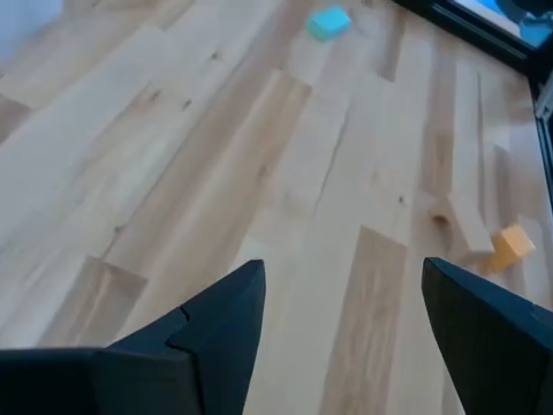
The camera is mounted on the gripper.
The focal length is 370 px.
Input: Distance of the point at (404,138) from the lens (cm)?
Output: 40.6 cm
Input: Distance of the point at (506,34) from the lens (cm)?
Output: 60.9 cm
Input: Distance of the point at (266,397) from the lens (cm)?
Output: 23.1 cm
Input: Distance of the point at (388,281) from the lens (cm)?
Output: 30.0 cm
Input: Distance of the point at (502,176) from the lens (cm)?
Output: 42.7 cm
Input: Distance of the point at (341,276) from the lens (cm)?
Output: 29.1 cm
